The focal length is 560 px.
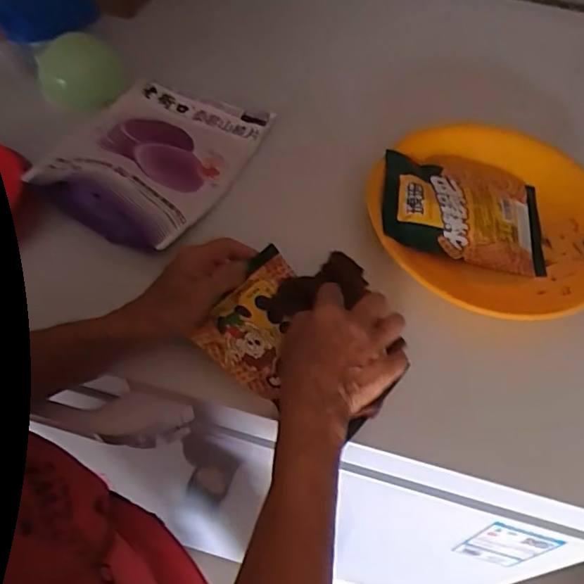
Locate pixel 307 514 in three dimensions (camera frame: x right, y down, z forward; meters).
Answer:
(0.010, 0.145, 0.364)

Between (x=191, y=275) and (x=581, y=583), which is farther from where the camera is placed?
(x=581, y=583)

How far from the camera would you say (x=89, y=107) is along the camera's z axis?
2.107 feet

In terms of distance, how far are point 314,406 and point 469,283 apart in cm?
22.9

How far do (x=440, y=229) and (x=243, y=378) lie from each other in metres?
0.246

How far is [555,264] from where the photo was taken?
56.0 cm

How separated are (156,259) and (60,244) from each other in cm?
9.9

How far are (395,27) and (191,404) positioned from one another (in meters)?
0.795

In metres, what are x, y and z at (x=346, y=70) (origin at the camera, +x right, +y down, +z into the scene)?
(0.105, -0.427, 1.075)

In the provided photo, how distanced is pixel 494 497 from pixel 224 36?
3.226 feet

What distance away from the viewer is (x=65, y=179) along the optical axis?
20.99 inches

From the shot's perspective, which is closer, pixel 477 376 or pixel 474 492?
pixel 474 492

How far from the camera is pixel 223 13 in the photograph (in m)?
1.057

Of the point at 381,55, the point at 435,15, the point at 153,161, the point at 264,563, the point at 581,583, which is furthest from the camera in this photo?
the point at 581,583

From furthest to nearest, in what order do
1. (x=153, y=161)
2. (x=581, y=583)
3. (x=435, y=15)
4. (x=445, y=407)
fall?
1. (x=581, y=583)
2. (x=435, y=15)
3. (x=153, y=161)
4. (x=445, y=407)

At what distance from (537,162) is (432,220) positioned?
15.7cm

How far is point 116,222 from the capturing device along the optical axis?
21.06 inches

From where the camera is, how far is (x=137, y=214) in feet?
1.728

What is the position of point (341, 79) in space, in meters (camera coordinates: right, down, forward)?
(0.096, -0.412, 1.079)

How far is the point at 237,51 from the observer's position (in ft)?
3.755

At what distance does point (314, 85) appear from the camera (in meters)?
1.119

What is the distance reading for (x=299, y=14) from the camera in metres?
1.023

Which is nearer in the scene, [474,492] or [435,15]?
[474,492]
